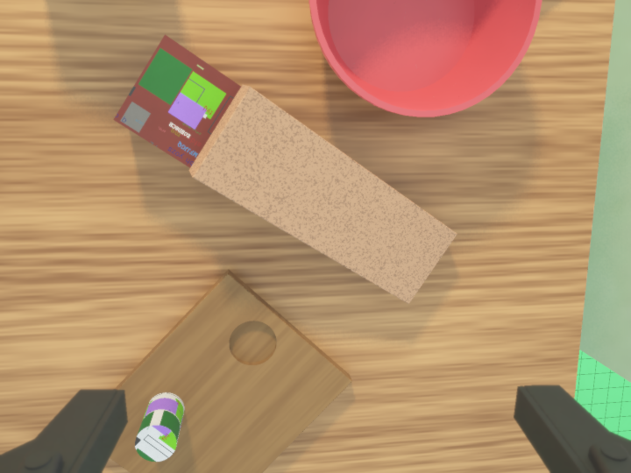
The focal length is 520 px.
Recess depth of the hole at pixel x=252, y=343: 0.5 centimeters
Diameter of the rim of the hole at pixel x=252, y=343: 3.4 centimeters
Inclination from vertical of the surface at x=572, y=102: 90 deg
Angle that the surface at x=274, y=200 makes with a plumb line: 77 deg
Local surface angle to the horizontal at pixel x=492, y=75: 80 deg
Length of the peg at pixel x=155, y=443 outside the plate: 4.2 centimeters
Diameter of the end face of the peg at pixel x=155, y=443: 2.5 centimeters
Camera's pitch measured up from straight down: 13 deg
